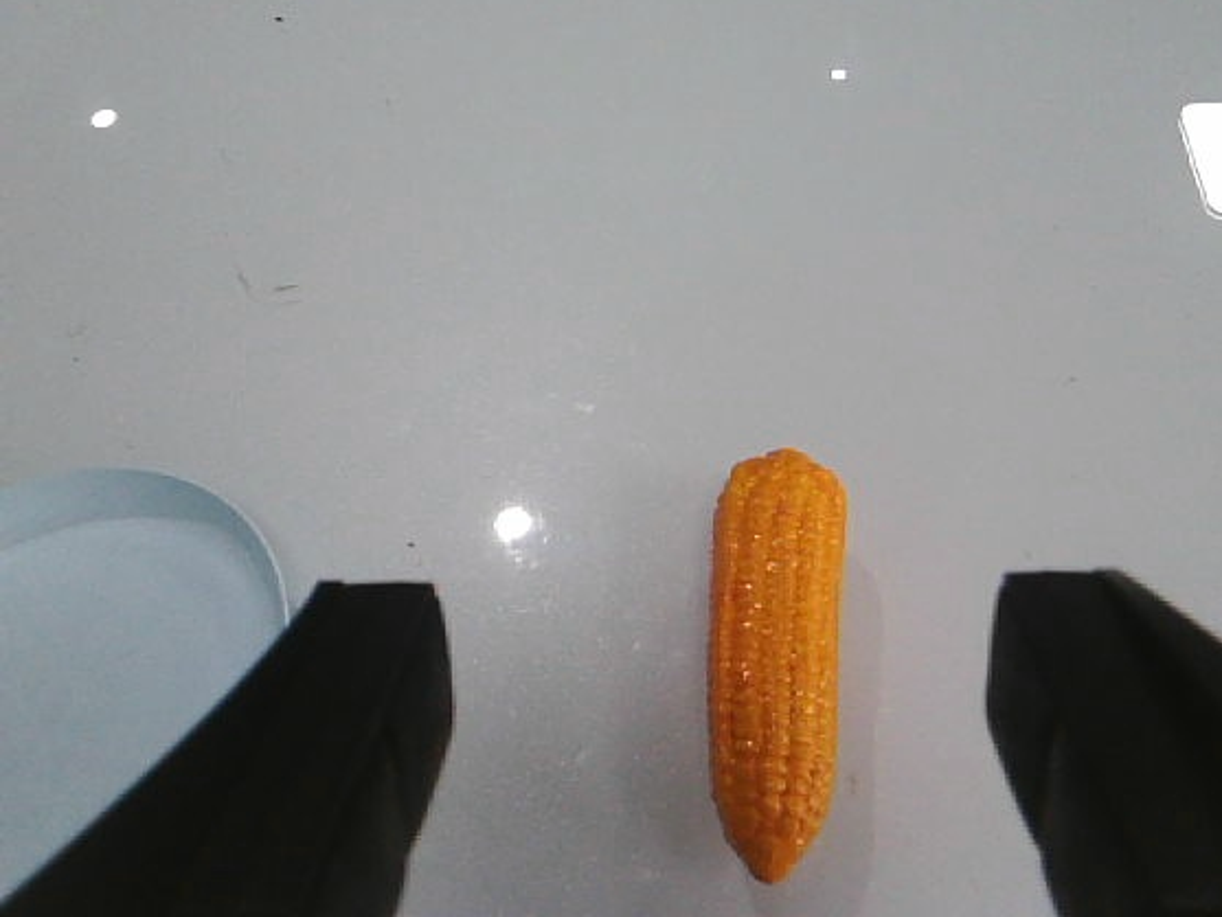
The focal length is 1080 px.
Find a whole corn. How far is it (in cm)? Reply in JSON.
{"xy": [782, 510], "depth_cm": 36.2}
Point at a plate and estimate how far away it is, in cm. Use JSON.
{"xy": [143, 599], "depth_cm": 40.6}
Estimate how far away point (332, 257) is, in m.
0.513
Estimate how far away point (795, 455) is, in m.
0.382
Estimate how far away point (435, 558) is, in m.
0.410
